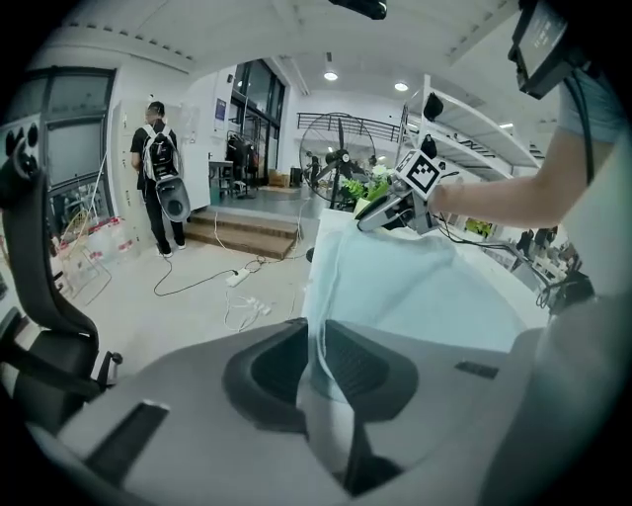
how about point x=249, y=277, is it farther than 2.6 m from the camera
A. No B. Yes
A
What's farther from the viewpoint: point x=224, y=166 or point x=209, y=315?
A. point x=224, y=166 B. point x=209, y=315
A
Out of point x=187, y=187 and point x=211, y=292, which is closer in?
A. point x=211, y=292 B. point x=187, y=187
A
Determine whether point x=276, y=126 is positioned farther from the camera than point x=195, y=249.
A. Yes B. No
A
